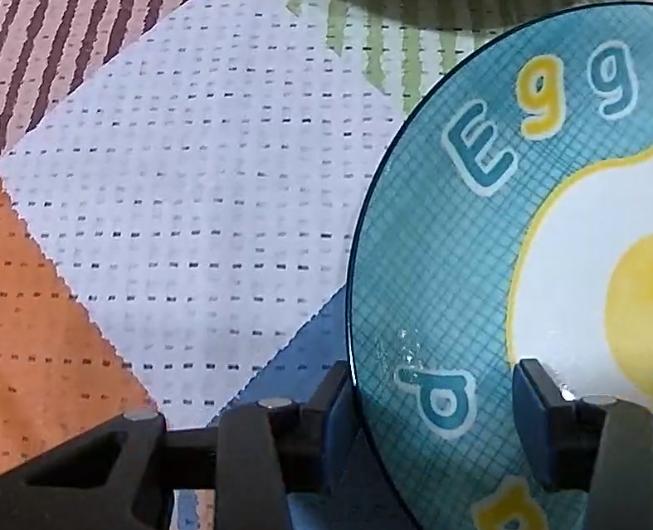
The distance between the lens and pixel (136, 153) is 7.9 in.
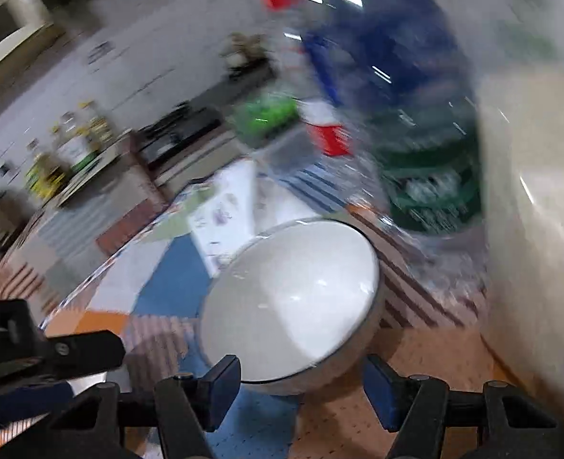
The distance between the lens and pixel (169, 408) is 2.9 in.
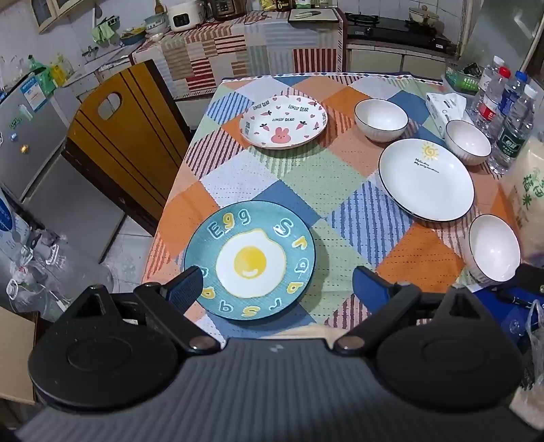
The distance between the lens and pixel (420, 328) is 2.4 in.
